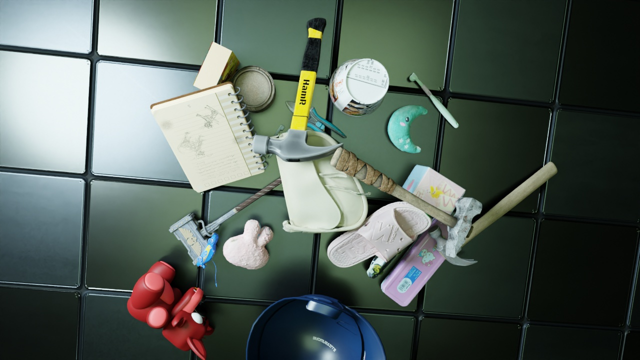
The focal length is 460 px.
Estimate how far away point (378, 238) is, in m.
0.923
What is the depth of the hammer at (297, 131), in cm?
91.4
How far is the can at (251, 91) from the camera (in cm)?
94.2
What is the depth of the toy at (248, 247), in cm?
97.8
